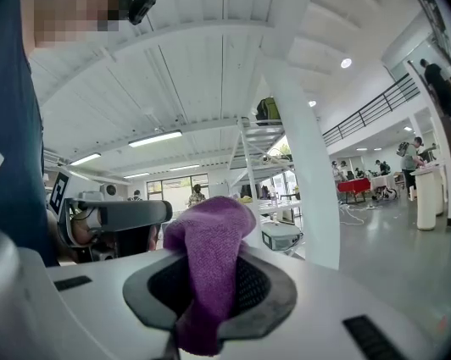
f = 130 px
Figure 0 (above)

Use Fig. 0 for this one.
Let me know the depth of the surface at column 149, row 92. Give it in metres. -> 1.52 m.
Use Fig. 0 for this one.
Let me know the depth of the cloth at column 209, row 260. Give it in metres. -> 0.07 m.
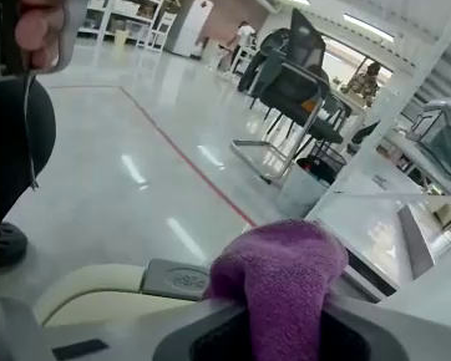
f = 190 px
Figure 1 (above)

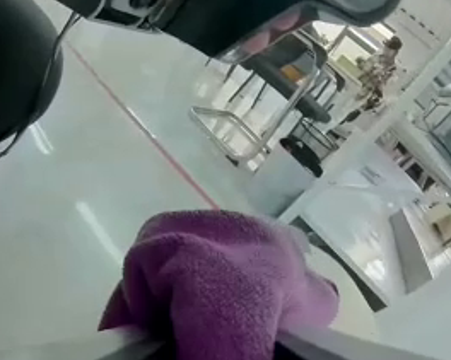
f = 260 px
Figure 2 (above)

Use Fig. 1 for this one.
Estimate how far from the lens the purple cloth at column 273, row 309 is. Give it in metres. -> 0.07 m.
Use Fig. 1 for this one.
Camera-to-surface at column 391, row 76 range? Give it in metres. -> 3.14 m.
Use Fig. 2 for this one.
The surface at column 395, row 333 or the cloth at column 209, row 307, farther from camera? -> The surface at column 395, row 333.
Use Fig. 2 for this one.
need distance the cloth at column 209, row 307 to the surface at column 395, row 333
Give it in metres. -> 0.76 m.
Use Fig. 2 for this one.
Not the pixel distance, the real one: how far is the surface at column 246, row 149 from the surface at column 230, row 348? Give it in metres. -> 1.41 m.
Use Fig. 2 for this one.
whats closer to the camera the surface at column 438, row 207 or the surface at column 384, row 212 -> The surface at column 384, row 212.
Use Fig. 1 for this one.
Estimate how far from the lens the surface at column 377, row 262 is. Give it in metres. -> 0.55 m.
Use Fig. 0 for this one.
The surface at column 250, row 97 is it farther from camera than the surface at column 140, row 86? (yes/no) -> Yes.
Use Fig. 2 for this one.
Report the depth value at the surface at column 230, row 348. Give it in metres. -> 0.07 m.
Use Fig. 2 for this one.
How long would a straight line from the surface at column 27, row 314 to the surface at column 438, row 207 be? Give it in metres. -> 3.82 m.
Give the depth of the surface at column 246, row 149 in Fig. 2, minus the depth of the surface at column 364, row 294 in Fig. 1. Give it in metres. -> 0.87 m.
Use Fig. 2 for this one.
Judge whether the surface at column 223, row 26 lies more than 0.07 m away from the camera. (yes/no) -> Yes.
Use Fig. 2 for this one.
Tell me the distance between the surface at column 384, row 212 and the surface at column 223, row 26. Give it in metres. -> 1.79 m.
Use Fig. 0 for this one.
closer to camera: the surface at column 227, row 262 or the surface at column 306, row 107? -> The surface at column 227, row 262.
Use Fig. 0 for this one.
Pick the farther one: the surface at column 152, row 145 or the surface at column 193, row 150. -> The surface at column 193, row 150.
